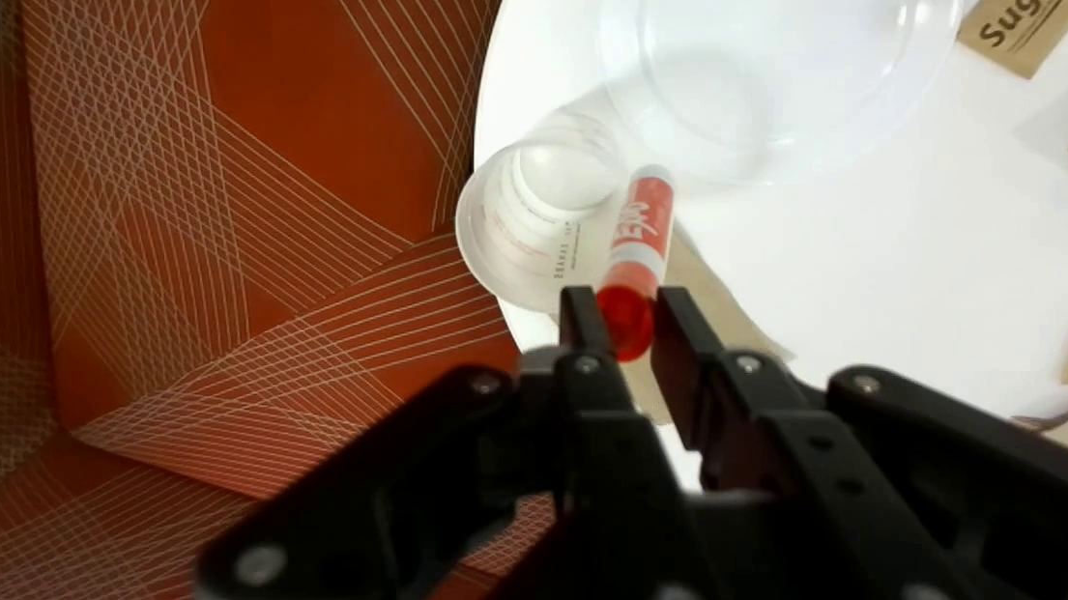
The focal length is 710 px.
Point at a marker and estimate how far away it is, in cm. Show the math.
Location: (643, 221)
Endpoints: (609, 260), (664, 270)
Span in pixels = √((664 − 609)² + (270 − 260)²) = 56 px
True span ≈ 1.5 cm
Distance = focal length × true span ÷ span in pixels = 710 × 1.5 ÷ 56 = 19.0 cm
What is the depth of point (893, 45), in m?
0.38
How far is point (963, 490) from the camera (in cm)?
10.4
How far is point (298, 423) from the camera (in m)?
0.96
